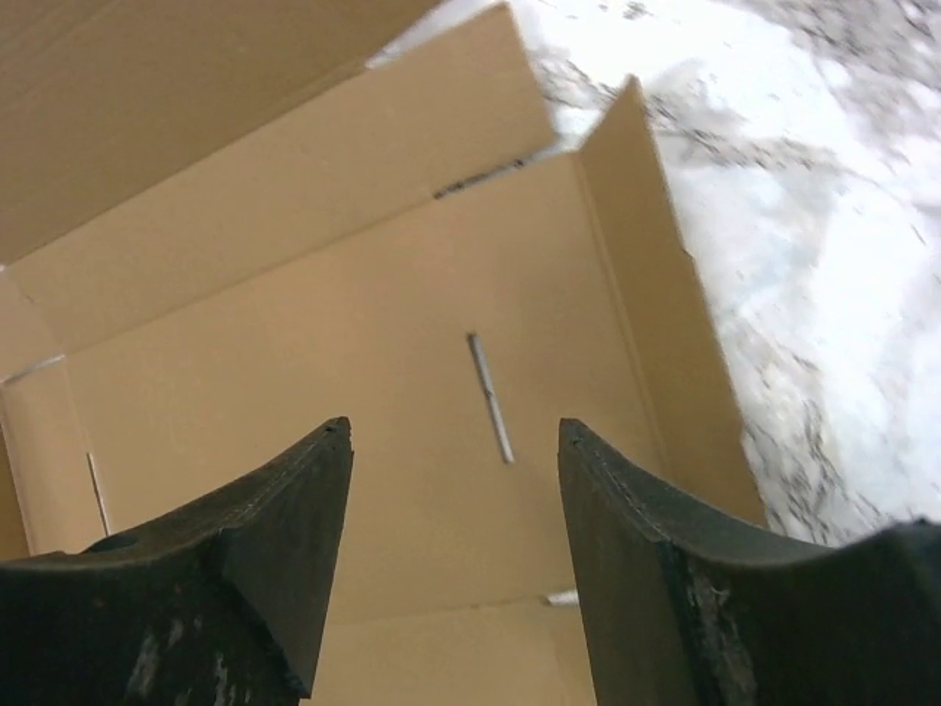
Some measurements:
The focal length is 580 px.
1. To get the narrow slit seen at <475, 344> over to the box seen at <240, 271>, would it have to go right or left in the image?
left
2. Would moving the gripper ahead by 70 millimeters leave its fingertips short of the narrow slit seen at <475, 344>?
yep
